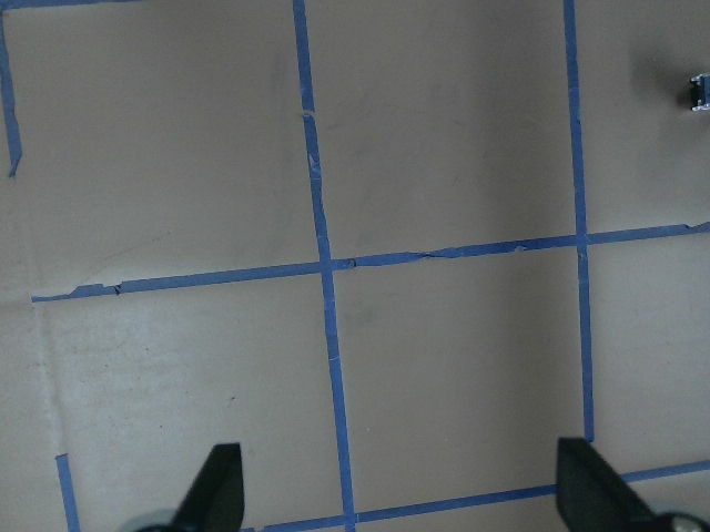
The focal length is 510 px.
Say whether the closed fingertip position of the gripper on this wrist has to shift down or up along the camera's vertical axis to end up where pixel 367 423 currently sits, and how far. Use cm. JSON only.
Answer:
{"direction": "down", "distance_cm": 9.0}

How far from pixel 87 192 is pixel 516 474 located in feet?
1.54

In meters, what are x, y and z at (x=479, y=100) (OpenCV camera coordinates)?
(0.105, -0.145, 0.457)

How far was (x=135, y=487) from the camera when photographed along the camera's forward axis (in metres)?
0.46

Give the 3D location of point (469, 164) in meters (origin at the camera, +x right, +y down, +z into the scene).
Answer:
(0.097, -0.088, 0.462)

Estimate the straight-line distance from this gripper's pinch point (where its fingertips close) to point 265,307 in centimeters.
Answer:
31.3

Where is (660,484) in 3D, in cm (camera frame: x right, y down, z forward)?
(30.1, 22.4, 51.4)

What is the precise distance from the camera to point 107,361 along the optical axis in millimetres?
447

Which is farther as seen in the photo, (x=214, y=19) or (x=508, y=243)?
(x=508, y=243)

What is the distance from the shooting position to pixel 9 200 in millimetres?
426

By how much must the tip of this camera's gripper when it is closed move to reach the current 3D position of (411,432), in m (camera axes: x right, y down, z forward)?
(0.036, 0.100, 0.322)

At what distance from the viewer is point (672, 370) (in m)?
0.50

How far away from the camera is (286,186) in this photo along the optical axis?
44.8cm

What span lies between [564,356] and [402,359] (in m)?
0.16

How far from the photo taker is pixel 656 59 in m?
0.47

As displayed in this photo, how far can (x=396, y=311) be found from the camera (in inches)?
18.46

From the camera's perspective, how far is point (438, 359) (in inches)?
18.79

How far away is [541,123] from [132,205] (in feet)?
1.21

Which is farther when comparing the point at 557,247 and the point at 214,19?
the point at 557,247

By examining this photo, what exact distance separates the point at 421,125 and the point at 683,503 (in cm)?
46.4

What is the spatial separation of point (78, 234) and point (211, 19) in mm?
213

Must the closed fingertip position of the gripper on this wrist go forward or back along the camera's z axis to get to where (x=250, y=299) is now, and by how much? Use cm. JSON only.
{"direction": "forward", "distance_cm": 29.5}

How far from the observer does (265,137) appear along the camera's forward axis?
17.41 inches

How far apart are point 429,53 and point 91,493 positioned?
0.49 meters
